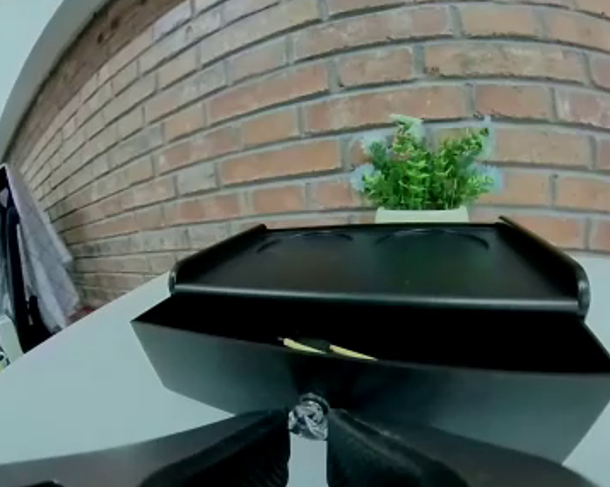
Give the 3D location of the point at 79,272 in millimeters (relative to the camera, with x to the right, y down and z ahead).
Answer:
(-961, 95, 885)

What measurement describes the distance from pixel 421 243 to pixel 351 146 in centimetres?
25.1

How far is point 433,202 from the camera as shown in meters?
0.291

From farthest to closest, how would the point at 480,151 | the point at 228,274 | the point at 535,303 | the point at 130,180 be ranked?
the point at 130,180
the point at 480,151
the point at 228,274
the point at 535,303

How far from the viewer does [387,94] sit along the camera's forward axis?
1.127 ft

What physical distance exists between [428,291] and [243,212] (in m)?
0.425

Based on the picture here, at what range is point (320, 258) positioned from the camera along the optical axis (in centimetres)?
17.8

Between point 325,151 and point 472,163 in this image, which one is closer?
point 472,163

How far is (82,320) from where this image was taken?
0.294 metres

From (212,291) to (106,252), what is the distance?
0.837 metres

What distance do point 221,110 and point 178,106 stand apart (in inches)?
4.52

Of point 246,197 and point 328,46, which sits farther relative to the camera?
point 246,197

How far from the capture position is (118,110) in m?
0.547

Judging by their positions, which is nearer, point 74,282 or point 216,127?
point 216,127

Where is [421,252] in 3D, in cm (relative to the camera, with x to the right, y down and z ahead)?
(7.8, 0.5, 16.4)

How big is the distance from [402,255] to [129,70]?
2.405ft

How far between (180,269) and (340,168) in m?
0.300

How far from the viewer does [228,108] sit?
439 mm

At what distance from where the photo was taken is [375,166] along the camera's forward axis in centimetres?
32.8

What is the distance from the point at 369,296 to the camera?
0.386 ft

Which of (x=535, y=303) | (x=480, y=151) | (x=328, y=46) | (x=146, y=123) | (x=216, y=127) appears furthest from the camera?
(x=146, y=123)

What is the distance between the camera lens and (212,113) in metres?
0.454

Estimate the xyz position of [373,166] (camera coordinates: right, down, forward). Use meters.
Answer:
(0.089, -0.102, 0.331)
